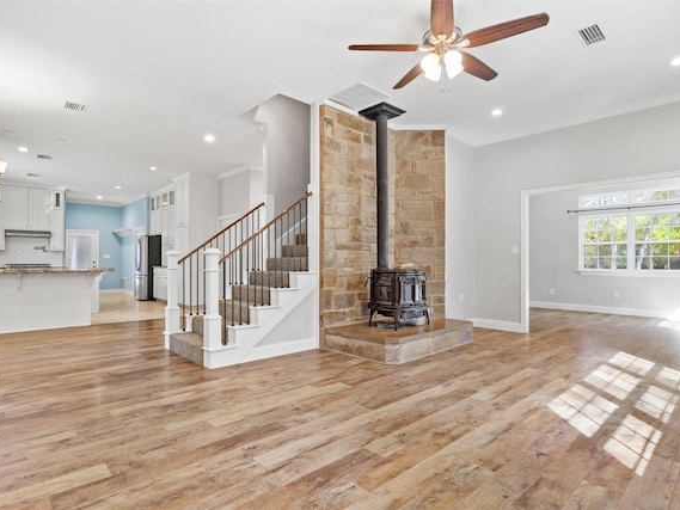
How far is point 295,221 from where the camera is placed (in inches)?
216

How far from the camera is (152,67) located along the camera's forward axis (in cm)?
381

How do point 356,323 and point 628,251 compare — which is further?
point 628,251

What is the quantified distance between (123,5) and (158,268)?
7.77m

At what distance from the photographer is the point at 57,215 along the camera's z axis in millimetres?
9973

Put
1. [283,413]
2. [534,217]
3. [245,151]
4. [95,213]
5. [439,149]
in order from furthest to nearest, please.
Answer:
[95,213] > [534,217] > [245,151] > [439,149] > [283,413]

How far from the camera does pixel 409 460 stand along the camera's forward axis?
2.01m

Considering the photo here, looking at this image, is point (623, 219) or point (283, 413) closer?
point (283, 413)

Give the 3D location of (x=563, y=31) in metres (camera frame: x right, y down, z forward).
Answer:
(1.90, -1.90, 3.22)

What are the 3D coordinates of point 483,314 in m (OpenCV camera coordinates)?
(2.33, 0.97, 6.15)

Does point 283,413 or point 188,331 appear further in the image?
point 188,331

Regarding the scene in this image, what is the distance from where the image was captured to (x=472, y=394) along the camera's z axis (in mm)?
3013

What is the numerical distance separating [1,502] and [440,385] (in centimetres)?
283

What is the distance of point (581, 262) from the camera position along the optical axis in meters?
8.32

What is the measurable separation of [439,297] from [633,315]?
478cm

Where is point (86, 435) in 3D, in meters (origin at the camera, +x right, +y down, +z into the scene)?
(-1.54, 1.10, 2.29)

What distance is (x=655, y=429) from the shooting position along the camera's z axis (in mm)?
2405

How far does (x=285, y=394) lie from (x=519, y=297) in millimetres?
4221

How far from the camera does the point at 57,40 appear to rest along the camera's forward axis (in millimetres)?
3323

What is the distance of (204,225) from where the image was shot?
28.8 ft

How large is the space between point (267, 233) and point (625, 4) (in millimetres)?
4511

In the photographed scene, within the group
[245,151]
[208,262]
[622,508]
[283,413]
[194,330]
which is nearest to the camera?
[622,508]

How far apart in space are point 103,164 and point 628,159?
8.99m
